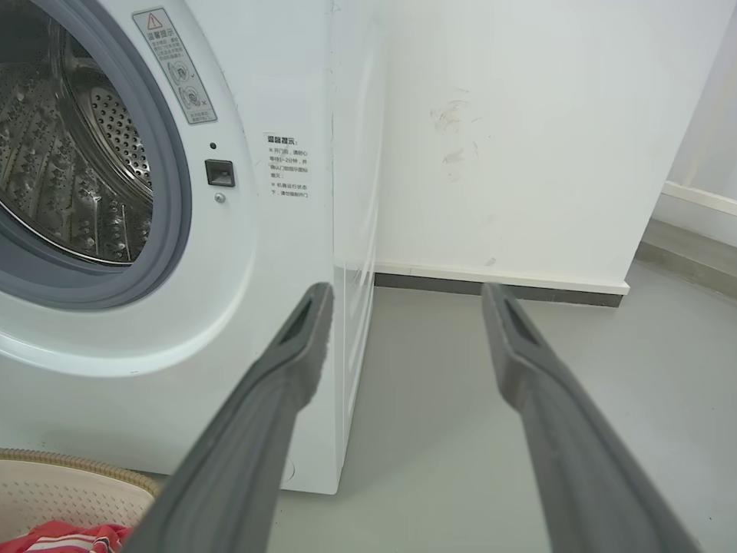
how far away is the spot at pixel [110, 417] from the camera in this shot
(Unit: centimetres) Return JSON.
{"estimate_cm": 51}

Distance of the spot at pixel [133, 449] from the lens (centimetres)? Return JSON.
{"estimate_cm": 55}

Let me check the distance from the spot at pixel [530, 501] to the spot at pixel [570, 236]. (Unit: centimetres) Return JSON.
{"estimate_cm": 64}

closer to camera: the spot at pixel [570, 236] or the spot at pixel [656, 387]? Return JSON.
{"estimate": "spot at pixel [656, 387]"}

